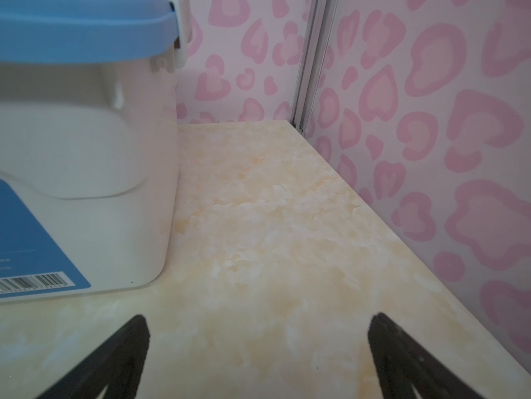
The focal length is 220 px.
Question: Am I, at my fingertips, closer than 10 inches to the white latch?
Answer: Yep

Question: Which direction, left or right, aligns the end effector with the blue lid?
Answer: Left

